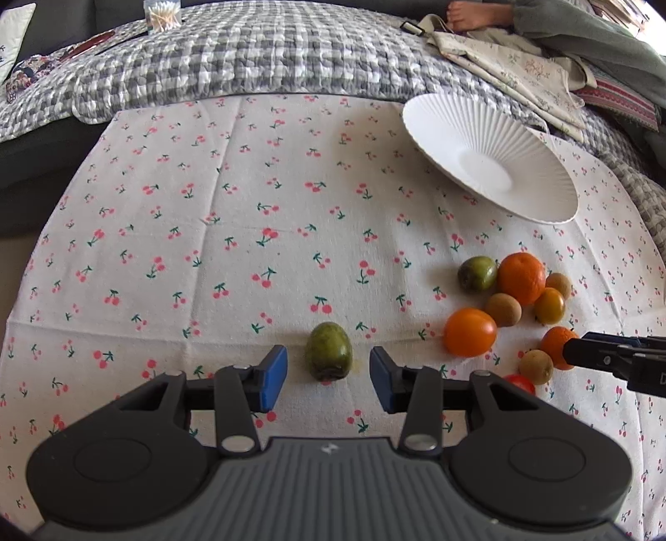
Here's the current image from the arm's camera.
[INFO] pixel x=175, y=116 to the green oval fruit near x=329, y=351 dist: 335 millimetres.
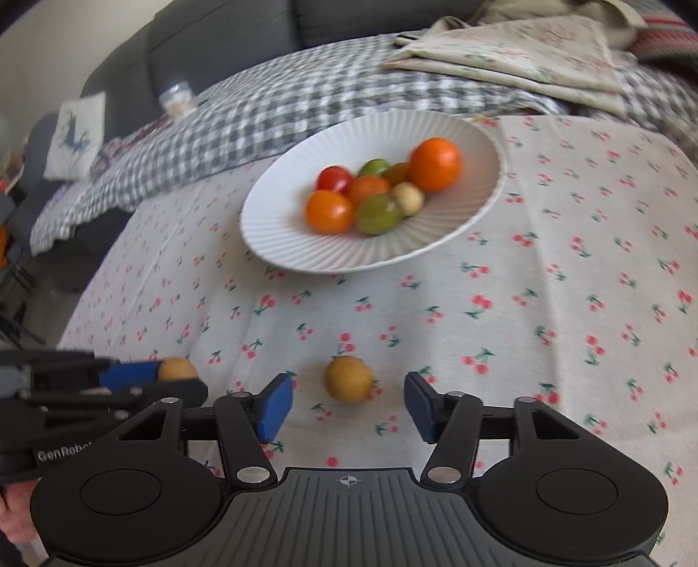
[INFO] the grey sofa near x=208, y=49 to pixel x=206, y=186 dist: 709 millimetres.
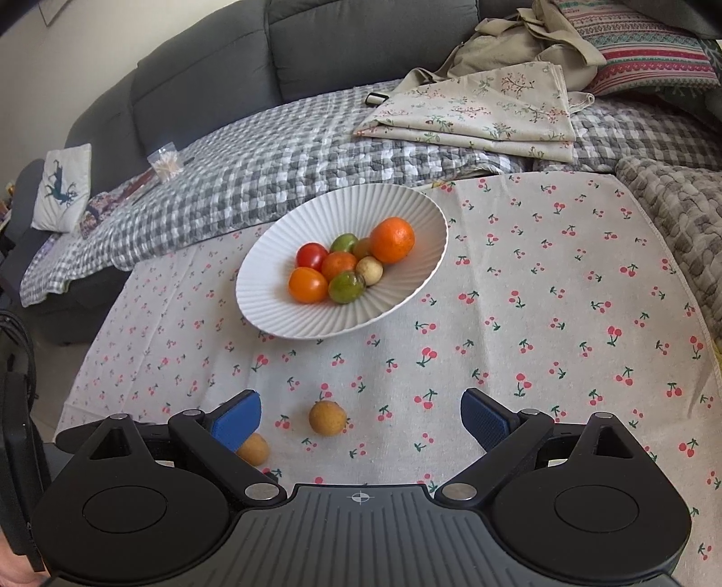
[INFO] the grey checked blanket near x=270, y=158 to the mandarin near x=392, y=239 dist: 320 millimetres.
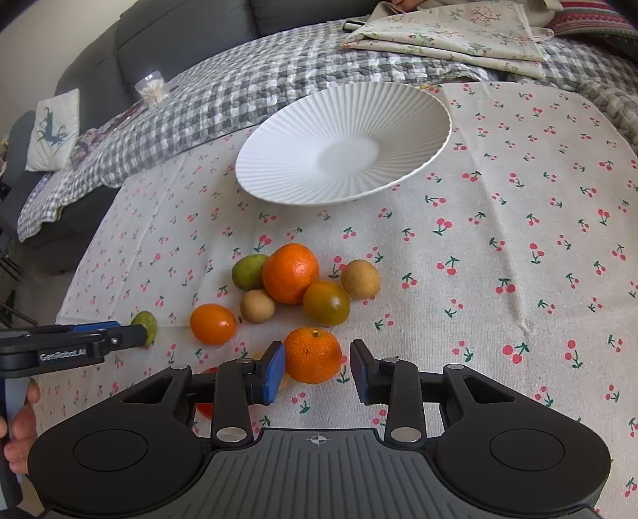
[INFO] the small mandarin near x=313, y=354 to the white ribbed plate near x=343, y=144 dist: 236 millimetres.
